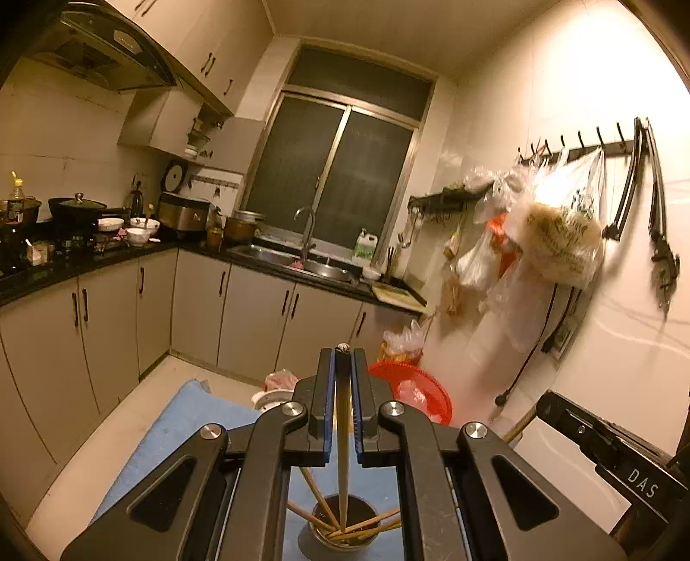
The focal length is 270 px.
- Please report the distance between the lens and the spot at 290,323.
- Approx. 144.2 centimeters.
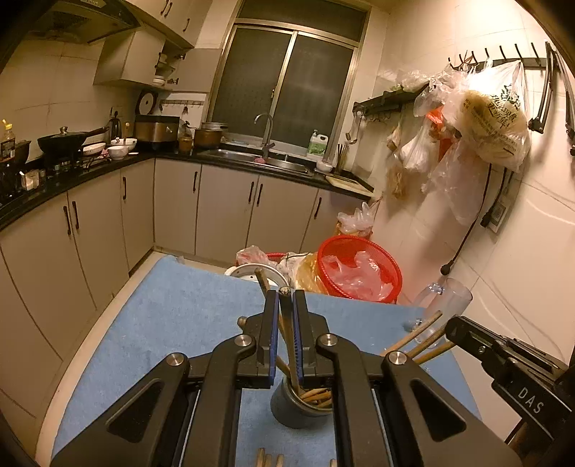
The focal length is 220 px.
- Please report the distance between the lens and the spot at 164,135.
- Approx. 114.9 centimeters.
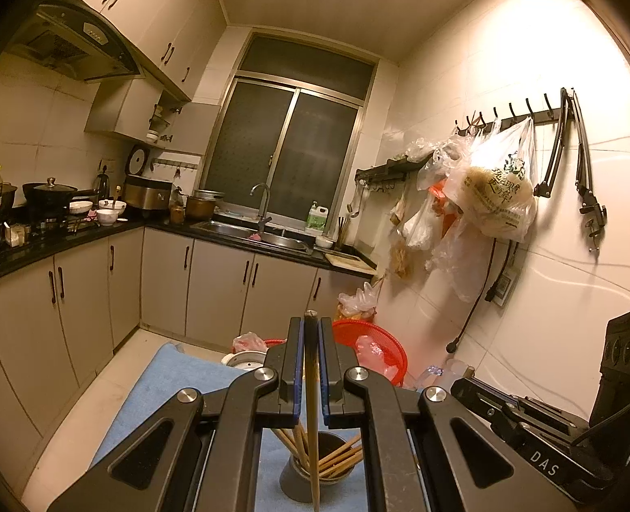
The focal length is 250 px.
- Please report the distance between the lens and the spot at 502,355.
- Approx. 49.1 centimeters.
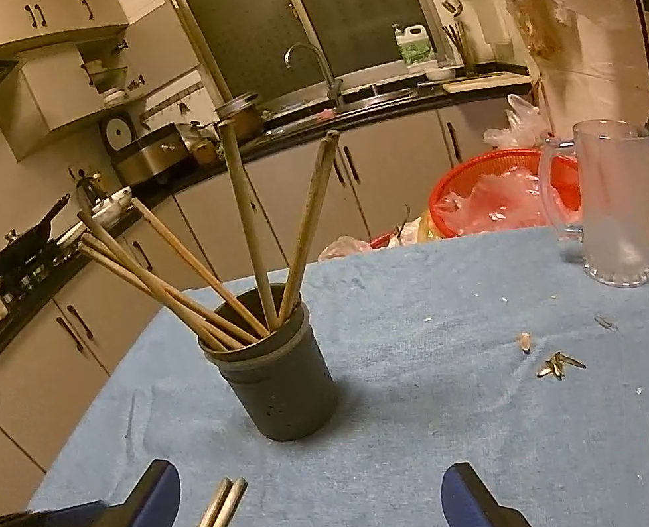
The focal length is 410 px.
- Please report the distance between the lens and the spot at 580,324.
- Approx. 30.6 centimeters.
